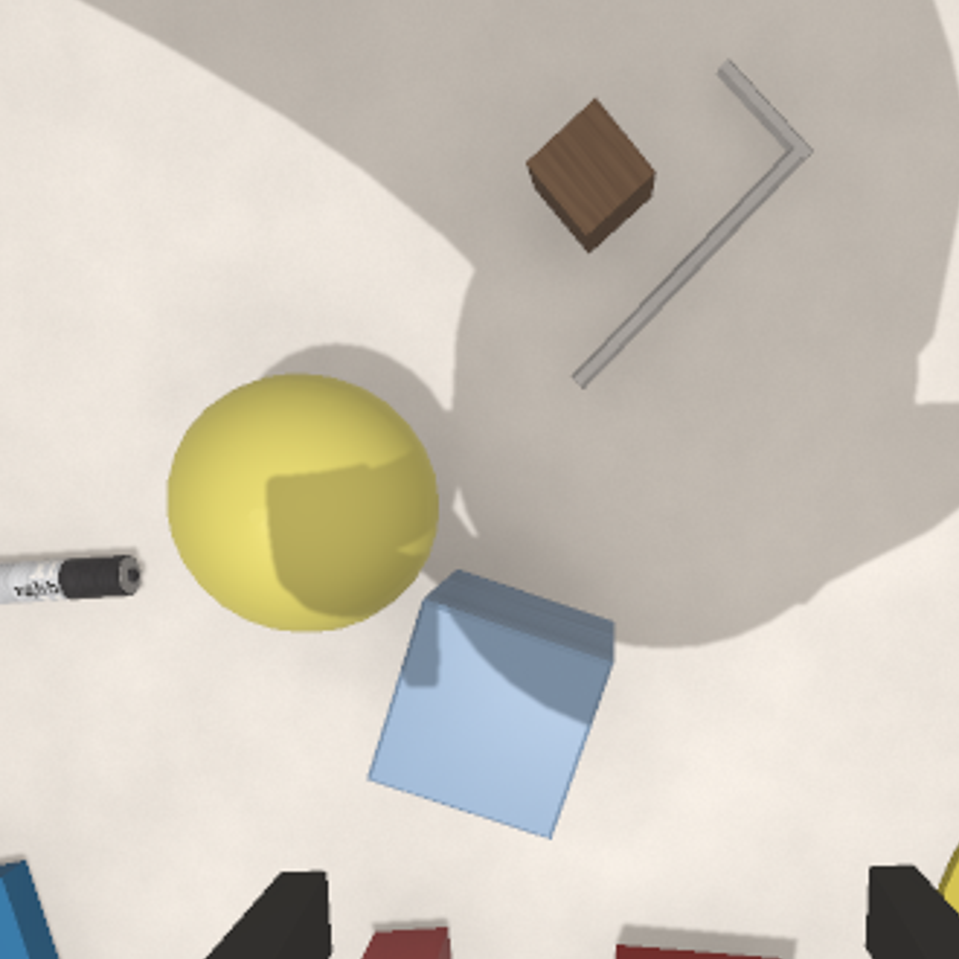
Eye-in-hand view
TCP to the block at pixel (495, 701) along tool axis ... 7.1 cm
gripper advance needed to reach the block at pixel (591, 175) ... 9.4 cm
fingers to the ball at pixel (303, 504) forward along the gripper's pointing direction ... 5.9 cm
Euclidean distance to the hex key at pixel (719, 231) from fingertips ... 15.7 cm
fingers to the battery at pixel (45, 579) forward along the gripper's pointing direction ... 10.6 cm
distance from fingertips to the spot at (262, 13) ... 21.1 cm
